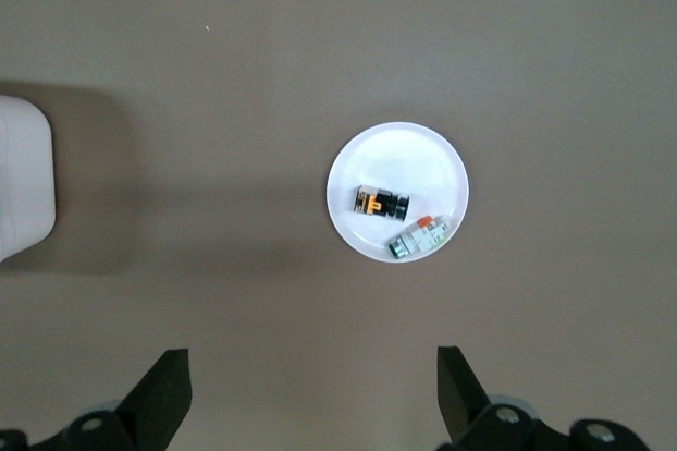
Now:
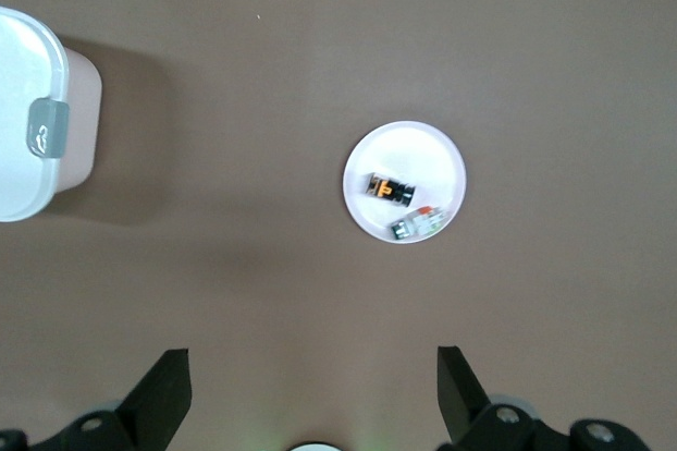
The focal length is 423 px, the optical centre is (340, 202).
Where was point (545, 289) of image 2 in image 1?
[579, 293]
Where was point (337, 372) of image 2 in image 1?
[351, 407]
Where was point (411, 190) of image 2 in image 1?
[405, 201]
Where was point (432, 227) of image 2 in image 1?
[435, 240]
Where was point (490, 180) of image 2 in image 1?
[497, 176]
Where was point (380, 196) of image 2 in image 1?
[370, 213]
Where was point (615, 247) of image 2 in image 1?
[659, 236]
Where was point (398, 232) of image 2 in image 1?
[397, 250]
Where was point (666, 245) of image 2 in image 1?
out of view
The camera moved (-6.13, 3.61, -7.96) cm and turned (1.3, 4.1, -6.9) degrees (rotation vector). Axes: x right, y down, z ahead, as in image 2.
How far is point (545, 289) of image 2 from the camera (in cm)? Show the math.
Same point in image 1: (579, 293)
Lens distortion: small
With the camera's turn undone = (579, 293) rotated by (-1.3, -4.1, 6.9) degrees = (529, 325)
Shift in y = 325 - 289 = 36 px
Pixels from centre = 325 - 202 = 123 px
Depth = (focal length * move down - pixels from centre * move ahead) / shift = (423 * 3.61 - 123 * (-7.96)) / 36 = (1527.03 - (-979.08)) / 36 = 2506.11 / 36 = 69.6 cm
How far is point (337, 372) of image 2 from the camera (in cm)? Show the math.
Same point in image 1: (351, 407)
Lens distortion: small
With the camera's turn undone = (351, 407) rotated by (-1.3, -4.1, 6.9) degrees = (295, 418)
Shift in y = 418 - 372 = 46 px
Pixels from centre = 418 - 202 = 216 px
Depth = (focal length * move down - pixels from centre * move ahead) / shift = (423 * 3.61 - 216 * (-7.96)) / 46 = (1527.03 - (-1719.36)) / 46 = 3246.39 / 46 = 70.6 cm
